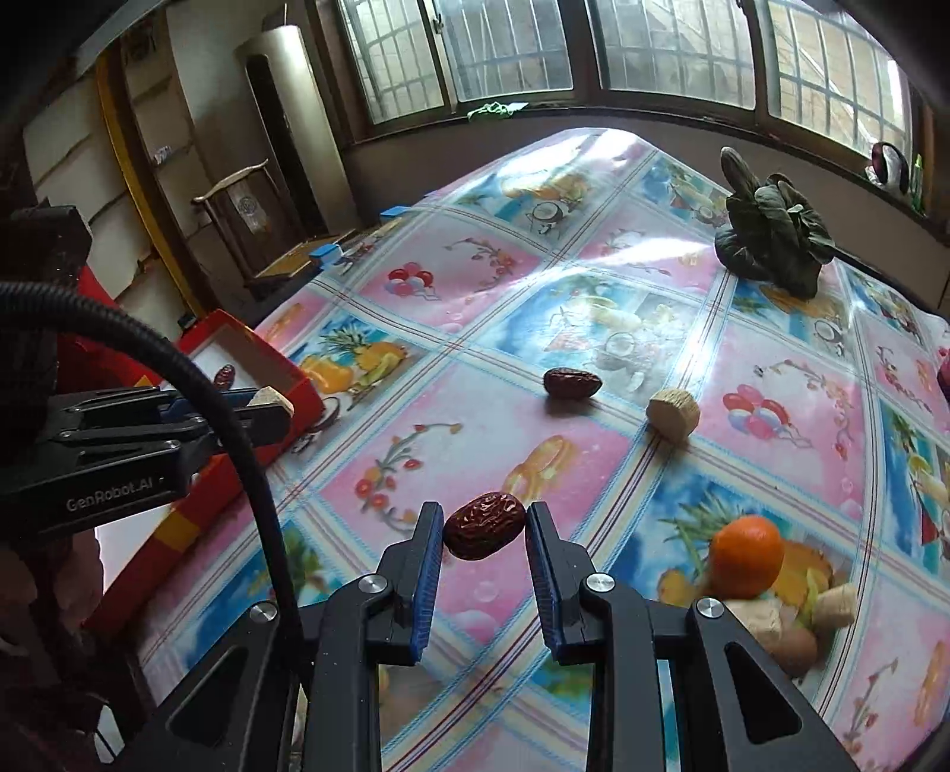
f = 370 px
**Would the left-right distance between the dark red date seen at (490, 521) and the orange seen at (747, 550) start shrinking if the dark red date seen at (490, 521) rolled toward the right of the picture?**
yes

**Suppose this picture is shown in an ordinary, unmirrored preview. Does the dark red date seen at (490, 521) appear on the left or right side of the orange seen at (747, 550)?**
left

